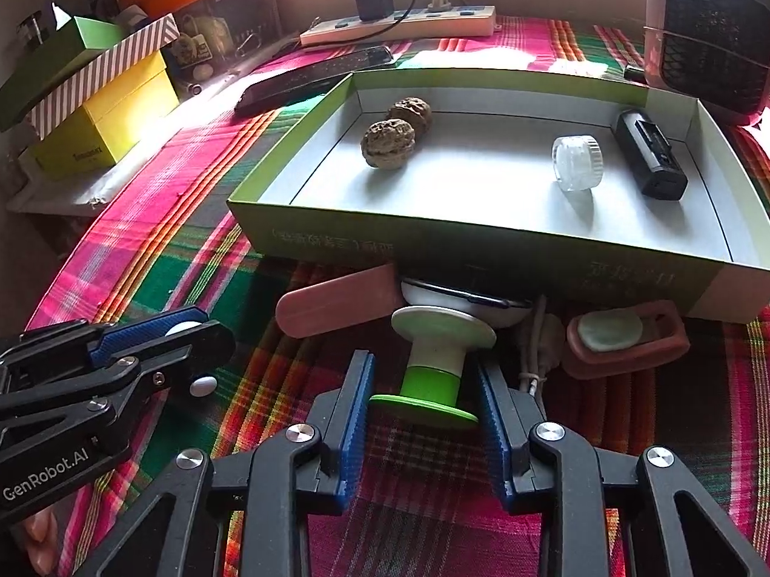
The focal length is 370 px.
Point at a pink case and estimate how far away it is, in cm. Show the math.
Position in the image: (369, 295)
Opposite edges: (332, 279), (345, 327)
Span in pixels = √((345 - 332)² + (327 - 279)²) = 50 px
Actual span ≈ 1.8 cm
Depth = focal length × actual span / span in pixels = 370 × 1.8 / 50 = 13.3 cm
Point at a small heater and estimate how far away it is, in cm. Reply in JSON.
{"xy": [710, 65], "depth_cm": 18.7}
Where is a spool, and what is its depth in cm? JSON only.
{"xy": [440, 333], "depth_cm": 11.0}
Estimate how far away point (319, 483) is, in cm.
6.7
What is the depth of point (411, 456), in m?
0.11
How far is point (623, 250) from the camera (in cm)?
10.8
